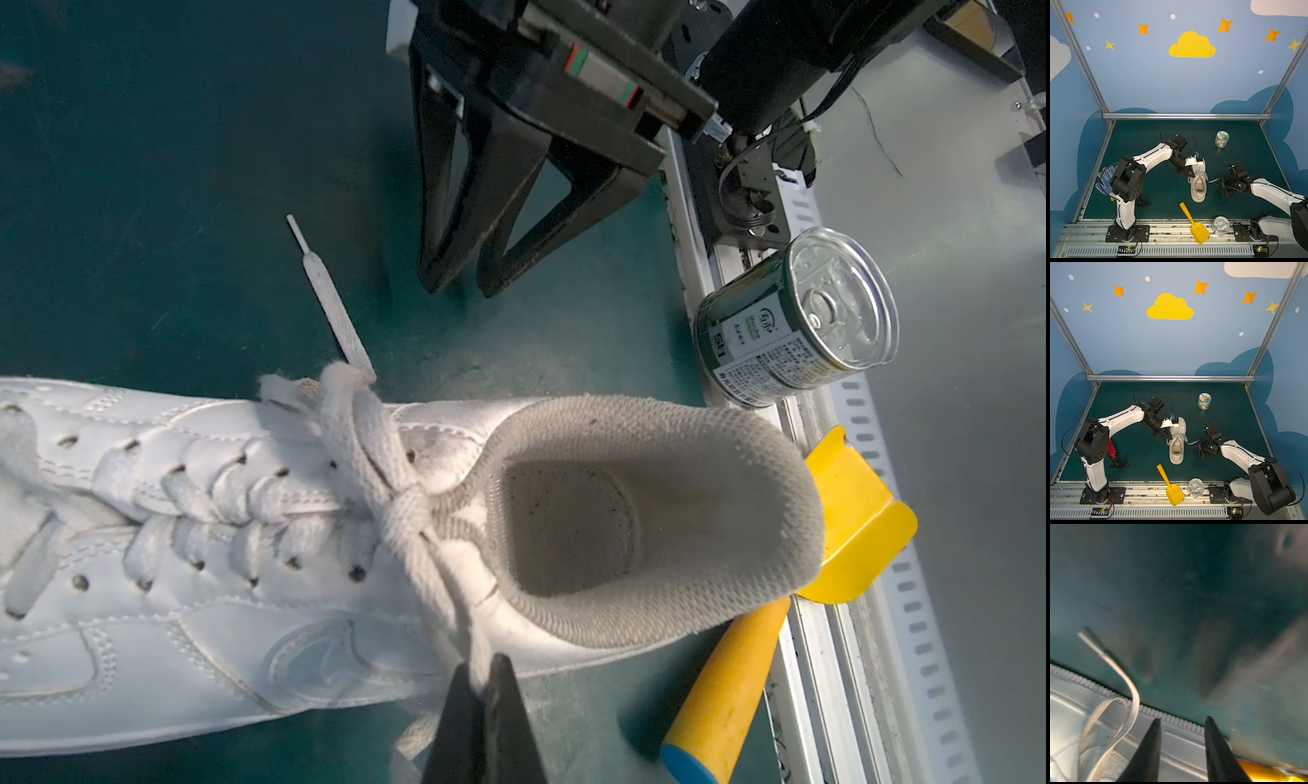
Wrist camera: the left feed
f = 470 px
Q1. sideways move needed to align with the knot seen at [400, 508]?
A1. Left: 1.6cm

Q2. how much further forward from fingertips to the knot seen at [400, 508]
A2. Around 1.8cm

